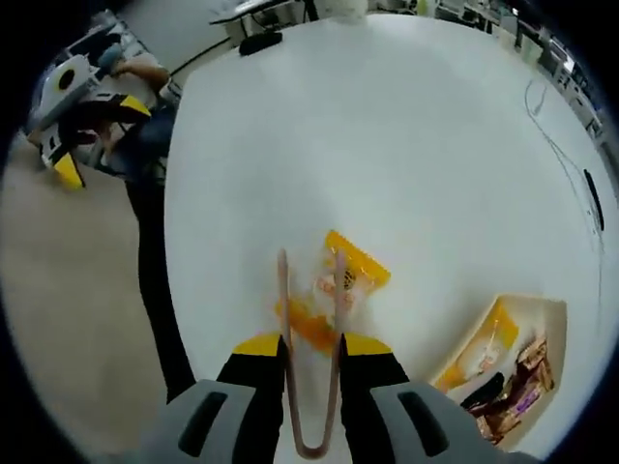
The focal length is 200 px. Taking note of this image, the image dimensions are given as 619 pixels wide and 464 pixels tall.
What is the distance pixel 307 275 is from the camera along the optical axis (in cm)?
15.2

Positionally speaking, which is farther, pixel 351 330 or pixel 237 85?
pixel 237 85

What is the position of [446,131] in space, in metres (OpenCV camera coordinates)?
(0.138, -0.110, 0.156)

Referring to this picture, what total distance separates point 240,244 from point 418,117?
0.716ft

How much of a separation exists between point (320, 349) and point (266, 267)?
7.7 centimetres

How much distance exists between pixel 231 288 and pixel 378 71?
313 millimetres

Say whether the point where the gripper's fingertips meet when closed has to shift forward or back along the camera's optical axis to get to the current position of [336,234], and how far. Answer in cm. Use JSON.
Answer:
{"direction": "forward", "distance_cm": 2.4}

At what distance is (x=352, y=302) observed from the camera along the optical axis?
0.139 m

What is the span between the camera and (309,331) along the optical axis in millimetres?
140

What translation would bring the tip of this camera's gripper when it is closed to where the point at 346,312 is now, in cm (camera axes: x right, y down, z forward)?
(1.3, -0.2, 1.2)

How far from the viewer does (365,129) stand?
0.173 meters

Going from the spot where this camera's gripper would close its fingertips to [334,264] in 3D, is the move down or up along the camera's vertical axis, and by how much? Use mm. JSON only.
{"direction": "up", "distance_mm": 37}

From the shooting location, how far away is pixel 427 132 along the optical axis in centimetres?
15.9

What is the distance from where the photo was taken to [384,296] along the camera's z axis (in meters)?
0.137

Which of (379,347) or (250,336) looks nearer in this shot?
(379,347)

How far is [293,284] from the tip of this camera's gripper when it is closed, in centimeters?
4.1

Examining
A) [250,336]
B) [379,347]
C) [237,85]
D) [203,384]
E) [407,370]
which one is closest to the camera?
[203,384]

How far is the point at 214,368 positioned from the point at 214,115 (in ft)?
1.040

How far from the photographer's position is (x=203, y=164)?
207 millimetres

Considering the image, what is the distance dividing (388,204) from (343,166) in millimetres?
50

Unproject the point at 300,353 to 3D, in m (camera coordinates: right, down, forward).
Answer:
(-0.009, 0.087, 0.138)

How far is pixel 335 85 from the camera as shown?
198 mm

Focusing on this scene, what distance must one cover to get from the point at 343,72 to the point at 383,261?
0.816 ft

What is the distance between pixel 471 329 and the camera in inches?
4.28

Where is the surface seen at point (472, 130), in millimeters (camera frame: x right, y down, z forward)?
(177, -121, 150)

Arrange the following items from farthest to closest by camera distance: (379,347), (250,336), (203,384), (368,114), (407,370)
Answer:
1. (368,114)
2. (250,336)
3. (407,370)
4. (379,347)
5. (203,384)

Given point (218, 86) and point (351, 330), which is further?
point (218, 86)
